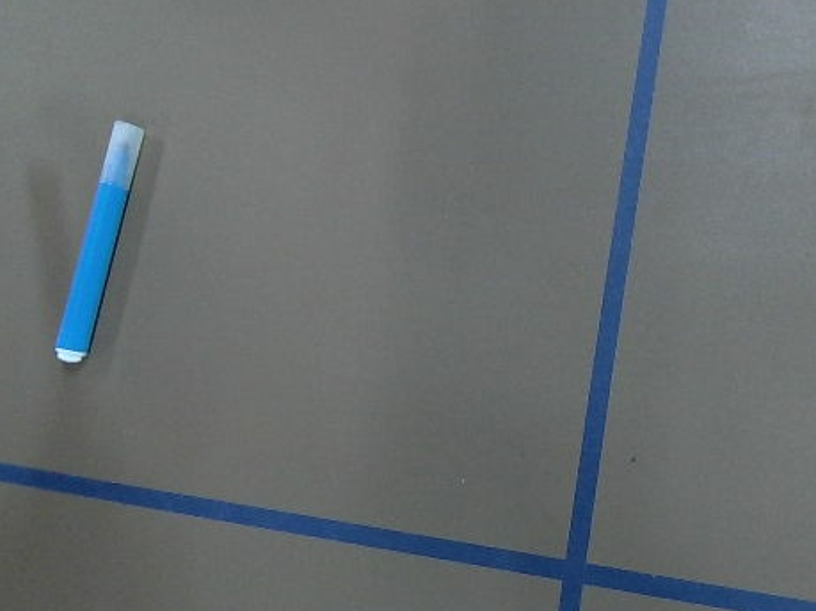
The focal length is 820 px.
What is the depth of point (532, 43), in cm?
43.2
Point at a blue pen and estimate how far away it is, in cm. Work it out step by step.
Pixel: (80, 318)
Edges: (69, 360), (129, 124)
Size in pixels = sqrt((129 - 69)^2 + (360 - 124)^2) = 244 px
Actual size: about 13.2 cm
Distance from the camera = focal length * actual size / size in pixels = 820 * 13.2 / 244 = 44.4 cm
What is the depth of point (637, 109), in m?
0.420
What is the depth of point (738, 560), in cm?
38.5
